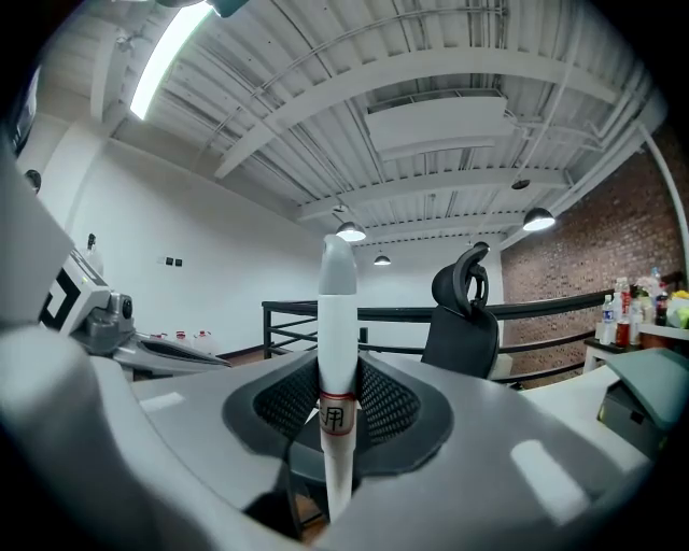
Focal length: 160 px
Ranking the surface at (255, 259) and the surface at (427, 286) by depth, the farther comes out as the surface at (427, 286).
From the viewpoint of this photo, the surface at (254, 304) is 254 cm away.
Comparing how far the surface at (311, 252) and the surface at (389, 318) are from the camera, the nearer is the surface at (389, 318).
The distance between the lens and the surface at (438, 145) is 143 cm.
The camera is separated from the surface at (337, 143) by 190 cm.
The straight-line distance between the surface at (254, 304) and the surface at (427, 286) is 485 cm.
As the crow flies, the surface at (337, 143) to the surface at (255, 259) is 221 cm.
